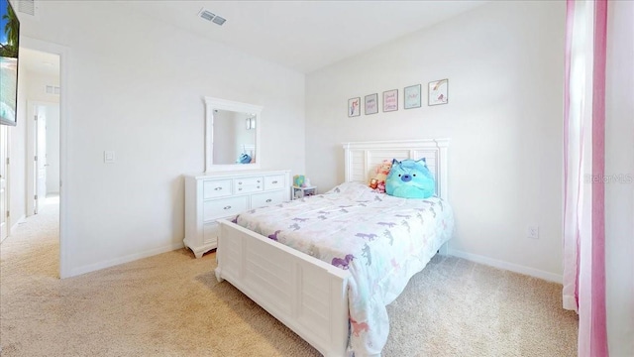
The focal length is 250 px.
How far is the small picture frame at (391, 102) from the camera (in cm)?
321.9
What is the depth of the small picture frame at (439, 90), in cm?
279.7
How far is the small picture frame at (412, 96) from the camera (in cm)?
301.2
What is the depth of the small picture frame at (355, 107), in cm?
366.2
